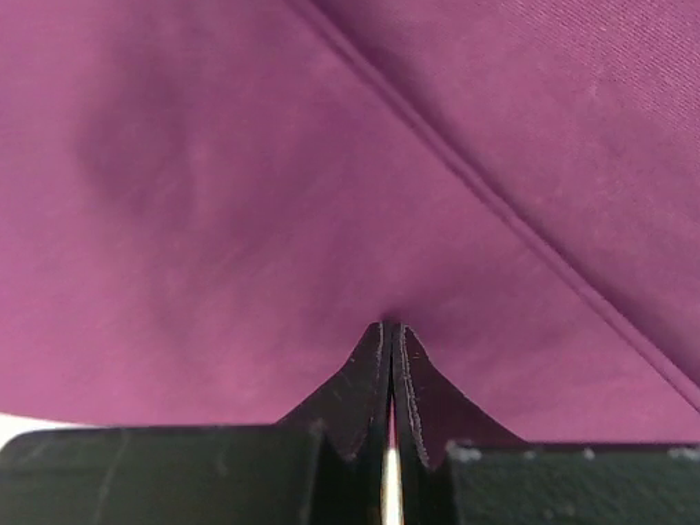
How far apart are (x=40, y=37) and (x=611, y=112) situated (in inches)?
5.61

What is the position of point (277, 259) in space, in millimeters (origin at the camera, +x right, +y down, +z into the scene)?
(-22, -1, 168)

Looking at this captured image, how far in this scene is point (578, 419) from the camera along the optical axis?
18.7cm

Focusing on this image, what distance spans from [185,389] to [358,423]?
10.9 cm

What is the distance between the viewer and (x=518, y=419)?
19.3cm

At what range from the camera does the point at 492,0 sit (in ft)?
0.396

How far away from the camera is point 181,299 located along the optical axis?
164mm

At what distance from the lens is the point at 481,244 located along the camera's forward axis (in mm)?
156

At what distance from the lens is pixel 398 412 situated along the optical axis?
0.286 ft

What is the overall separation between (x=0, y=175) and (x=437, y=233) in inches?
4.61

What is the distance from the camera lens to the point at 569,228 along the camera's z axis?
5.83 inches

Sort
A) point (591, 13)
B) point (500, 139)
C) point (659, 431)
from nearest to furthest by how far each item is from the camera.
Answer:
point (591, 13) → point (500, 139) → point (659, 431)

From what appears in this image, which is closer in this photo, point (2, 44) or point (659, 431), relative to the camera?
point (2, 44)

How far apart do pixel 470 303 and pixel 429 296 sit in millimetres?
13

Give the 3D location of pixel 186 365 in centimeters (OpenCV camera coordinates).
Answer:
(-5.0, 3.2, 17.1)

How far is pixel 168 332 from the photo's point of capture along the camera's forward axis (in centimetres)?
16.6

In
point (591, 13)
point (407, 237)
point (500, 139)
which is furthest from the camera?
point (407, 237)

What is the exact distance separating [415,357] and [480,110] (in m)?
0.065

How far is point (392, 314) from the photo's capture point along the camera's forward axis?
17.6 cm

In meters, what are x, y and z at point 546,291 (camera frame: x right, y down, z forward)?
(0.060, 0.009, 0.161)

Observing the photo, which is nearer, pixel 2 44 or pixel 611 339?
pixel 2 44

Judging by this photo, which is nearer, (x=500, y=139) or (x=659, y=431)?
(x=500, y=139)

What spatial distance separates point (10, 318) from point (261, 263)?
73 millimetres
